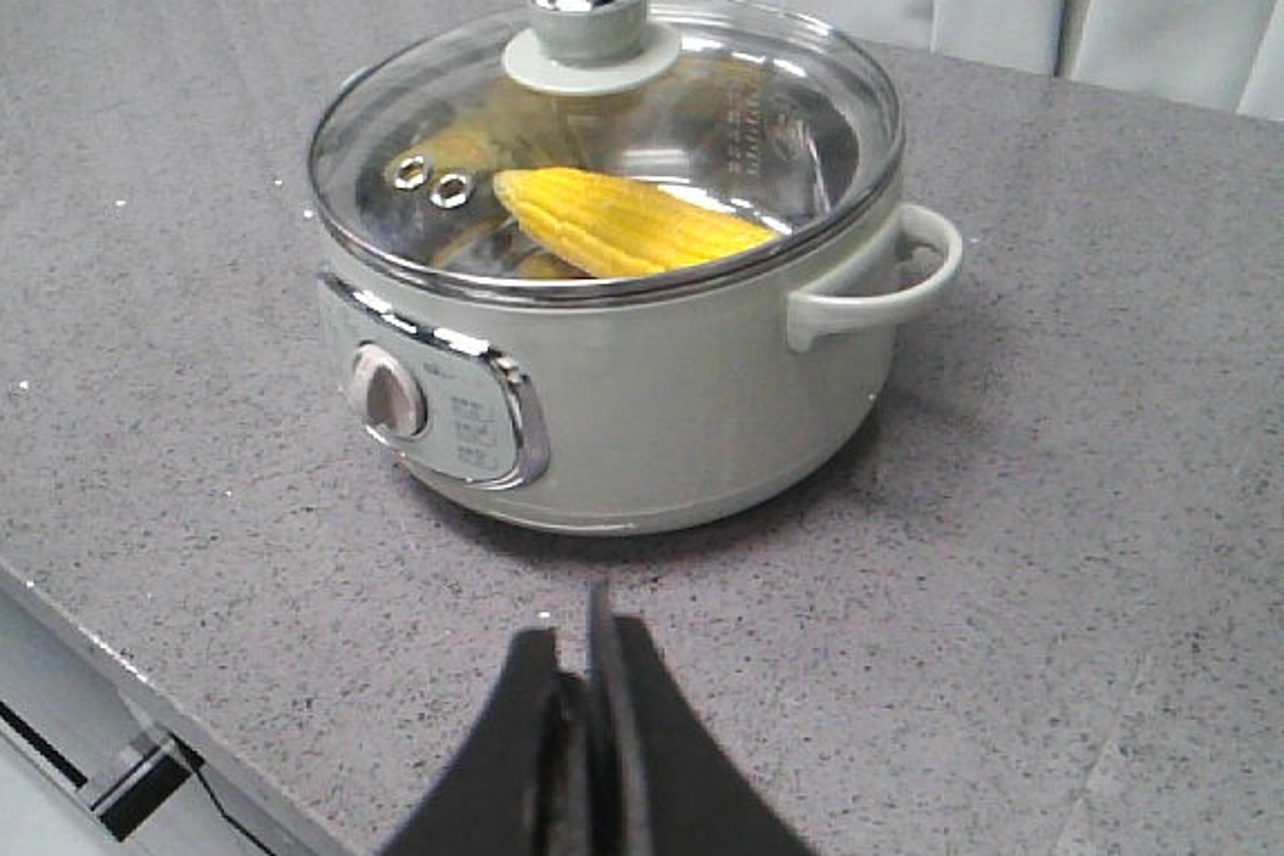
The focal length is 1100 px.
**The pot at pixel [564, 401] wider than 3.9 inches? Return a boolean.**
true

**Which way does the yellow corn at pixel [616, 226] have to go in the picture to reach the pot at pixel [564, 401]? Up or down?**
down

